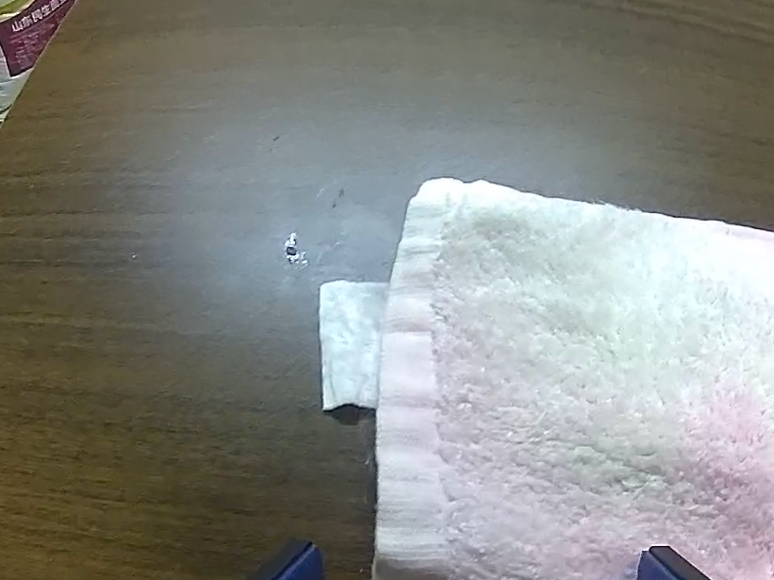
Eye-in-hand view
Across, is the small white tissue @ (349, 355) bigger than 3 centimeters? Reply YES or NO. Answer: NO.
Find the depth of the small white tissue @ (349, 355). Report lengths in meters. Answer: 0.189 meters from the camera.
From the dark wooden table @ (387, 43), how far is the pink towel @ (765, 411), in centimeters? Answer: approx 19.3 centimeters
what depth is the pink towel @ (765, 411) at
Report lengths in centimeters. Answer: The camera is 19.5 centimeters from the pink towel @ (765, 411).
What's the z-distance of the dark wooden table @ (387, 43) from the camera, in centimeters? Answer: The dark wooden table @ (387, 43) sits about 25.1 centimeters away.
